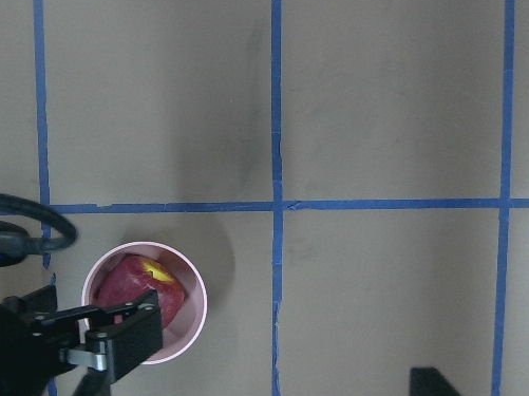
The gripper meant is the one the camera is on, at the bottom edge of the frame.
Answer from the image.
Operator: What side-to-side motion aligns the claw with the apple in cm?
Robot: Left: 9.7cm.
Operator: What distance along the pointing axis separates the jaws from the apple in cm?
Robot: 32.0cm.
Operator: For the small pink bowl at (182, 331), what's the left/right correction for the gripper in cm?
Robot: Left: 5.6cm.
